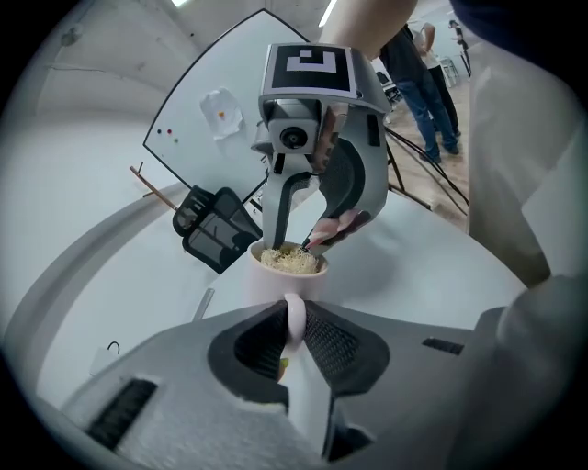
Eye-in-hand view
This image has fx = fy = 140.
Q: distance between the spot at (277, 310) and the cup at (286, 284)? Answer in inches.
Around 1 inch, point to point.
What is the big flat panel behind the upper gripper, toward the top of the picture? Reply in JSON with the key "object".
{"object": "whiteboard"}
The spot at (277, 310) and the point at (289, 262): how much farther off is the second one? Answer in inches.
Approximately 1 inch.
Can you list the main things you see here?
Two grippers, a mug, a white table, a black chair, a whiteboard, people, cables
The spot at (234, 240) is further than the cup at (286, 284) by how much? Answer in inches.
28 inches, approximately.
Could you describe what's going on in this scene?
A gripper in the foreground holds a light pink mug by its handle over a white table, while a second gripper with a square black-and-white marker reaches to the mug's opening. Something pale and bristly is visible inside the mug. Behind them are a black mesh chair, a whiteboard and people standing in a bright room.
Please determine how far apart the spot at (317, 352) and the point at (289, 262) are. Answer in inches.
3 inches or so.
